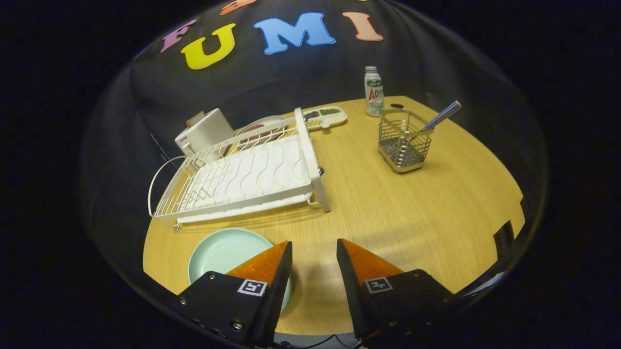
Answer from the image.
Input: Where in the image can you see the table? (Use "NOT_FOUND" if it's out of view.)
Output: x=412, y=213
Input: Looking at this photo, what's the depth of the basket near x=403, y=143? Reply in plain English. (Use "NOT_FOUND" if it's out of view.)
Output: Looking through the camera, the basket near x=403, y=143 is about 232 millimeters away.
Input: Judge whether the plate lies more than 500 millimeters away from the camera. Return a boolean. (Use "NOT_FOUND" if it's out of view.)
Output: false
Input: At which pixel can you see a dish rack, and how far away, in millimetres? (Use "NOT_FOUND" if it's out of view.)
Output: x=243, y=174, 353 millimeters
